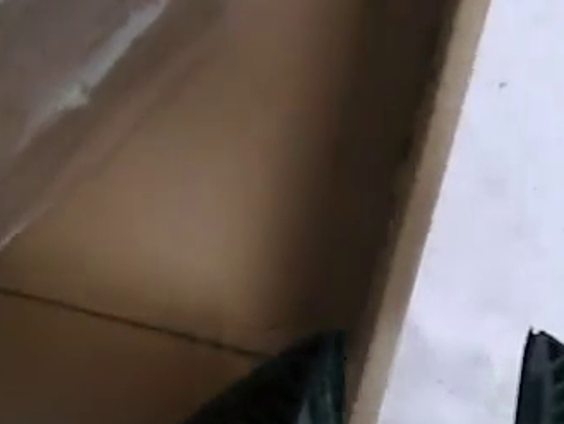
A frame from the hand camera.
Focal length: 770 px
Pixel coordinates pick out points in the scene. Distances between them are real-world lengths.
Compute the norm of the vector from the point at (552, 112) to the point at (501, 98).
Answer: 12mm
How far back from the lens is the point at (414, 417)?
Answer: 192mm
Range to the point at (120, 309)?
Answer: 190mm
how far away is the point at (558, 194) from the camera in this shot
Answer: 171mm
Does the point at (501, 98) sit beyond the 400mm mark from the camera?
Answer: nope
